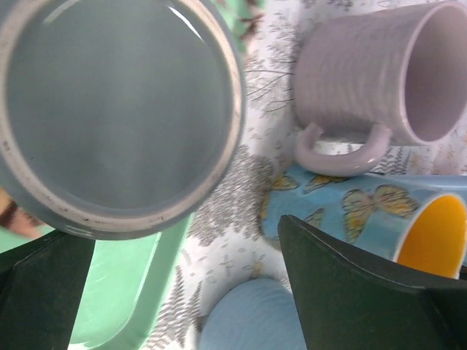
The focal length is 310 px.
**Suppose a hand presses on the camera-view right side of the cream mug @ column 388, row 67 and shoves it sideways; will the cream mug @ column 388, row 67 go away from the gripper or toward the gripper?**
toward the gripper

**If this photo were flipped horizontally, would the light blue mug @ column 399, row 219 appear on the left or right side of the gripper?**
left

